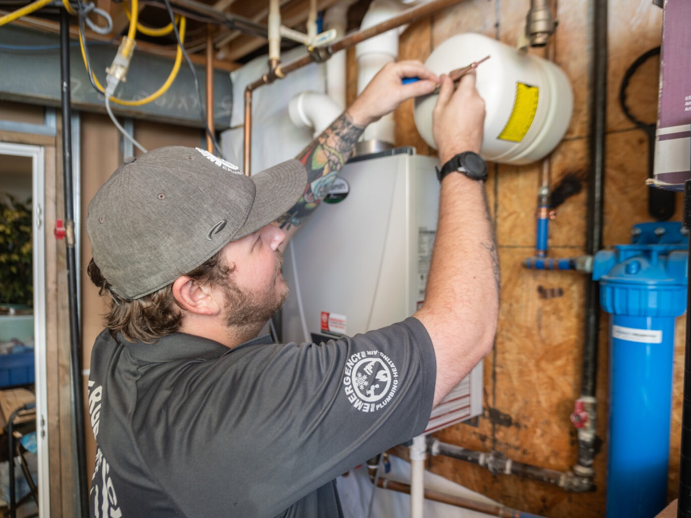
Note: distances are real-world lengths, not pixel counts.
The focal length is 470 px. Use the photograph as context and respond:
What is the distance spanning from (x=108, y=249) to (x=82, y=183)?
53.4 inches

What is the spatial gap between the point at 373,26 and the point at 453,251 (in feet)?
2.29

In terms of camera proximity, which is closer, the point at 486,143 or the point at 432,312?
the point at 432,312

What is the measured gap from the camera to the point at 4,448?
262 centimetres

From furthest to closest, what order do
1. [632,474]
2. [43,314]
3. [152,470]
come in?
1. [43,314]
2. [632,474]
3. [152,470]

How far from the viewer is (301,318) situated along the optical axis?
56.0 inches

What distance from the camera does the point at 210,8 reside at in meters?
1.38

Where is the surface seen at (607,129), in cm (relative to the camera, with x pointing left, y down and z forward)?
(-58, -29, 105)

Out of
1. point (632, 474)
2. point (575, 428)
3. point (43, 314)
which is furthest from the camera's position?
point (43, 314)

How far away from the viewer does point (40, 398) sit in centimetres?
184

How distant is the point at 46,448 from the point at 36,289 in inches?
25.3

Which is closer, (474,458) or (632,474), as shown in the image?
(632,474)

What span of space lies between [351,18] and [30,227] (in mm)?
3337

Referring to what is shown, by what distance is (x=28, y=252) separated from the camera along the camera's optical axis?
3.62 metres

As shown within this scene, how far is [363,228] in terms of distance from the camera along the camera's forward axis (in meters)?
1.20

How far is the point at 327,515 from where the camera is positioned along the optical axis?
2.62 feet

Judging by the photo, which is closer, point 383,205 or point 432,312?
point 432,312

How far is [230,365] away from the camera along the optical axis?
2.23 feet

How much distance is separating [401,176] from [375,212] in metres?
0.11

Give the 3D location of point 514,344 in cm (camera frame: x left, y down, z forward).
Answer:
(-44, 22, 123)

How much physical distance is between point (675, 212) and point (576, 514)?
28.5 inches

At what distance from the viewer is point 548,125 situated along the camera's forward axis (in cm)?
102

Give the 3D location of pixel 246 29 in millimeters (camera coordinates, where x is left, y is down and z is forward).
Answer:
(321, -742, 1504)
